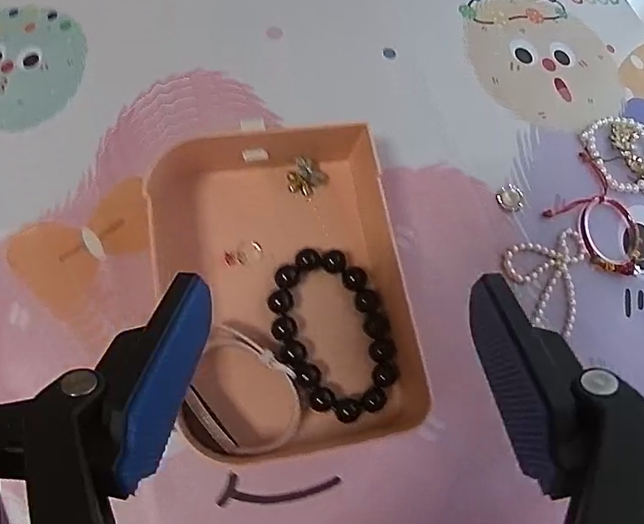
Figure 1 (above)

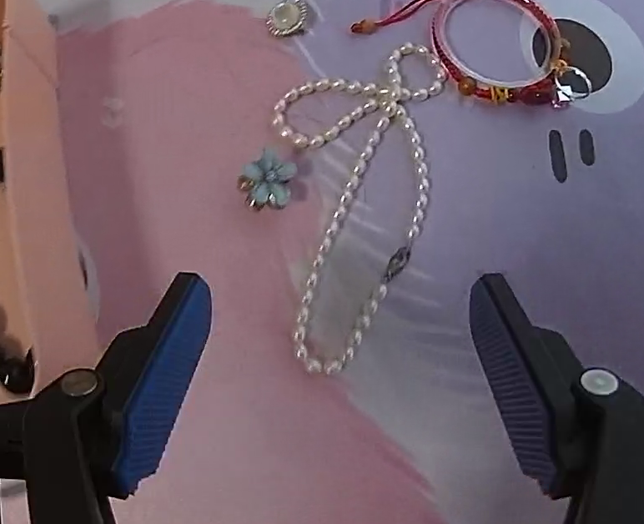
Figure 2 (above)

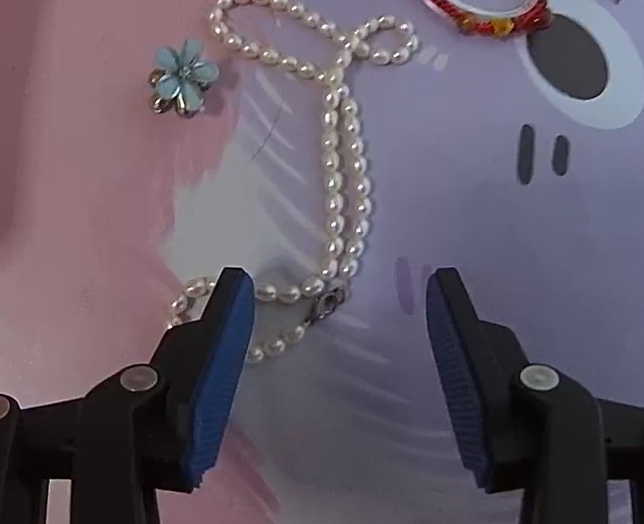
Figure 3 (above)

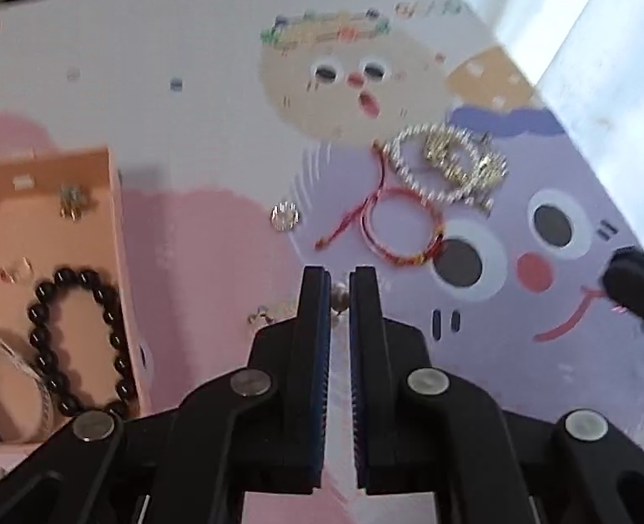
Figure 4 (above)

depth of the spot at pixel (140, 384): 0.25m.
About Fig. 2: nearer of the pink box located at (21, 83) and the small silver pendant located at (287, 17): The pink box.
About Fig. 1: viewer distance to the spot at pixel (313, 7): 0.37m.
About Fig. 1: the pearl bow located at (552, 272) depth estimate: 0.34m.
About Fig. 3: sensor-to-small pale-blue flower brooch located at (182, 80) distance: 0.14m.
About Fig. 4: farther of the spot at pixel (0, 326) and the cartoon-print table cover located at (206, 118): The cartoon-print table cover located at (206, 118).
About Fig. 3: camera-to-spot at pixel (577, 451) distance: 0.06m.
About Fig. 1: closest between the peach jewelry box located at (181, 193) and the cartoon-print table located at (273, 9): The peach jewelry box.
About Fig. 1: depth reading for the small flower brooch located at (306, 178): 0.32m.
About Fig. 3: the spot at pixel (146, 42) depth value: 0.15m.
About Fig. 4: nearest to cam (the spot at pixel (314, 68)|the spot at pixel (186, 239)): The spot at pixel (186, 239).
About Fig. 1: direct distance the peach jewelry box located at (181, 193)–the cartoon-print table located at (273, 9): 0.17m.
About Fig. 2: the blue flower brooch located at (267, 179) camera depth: 0.18m.
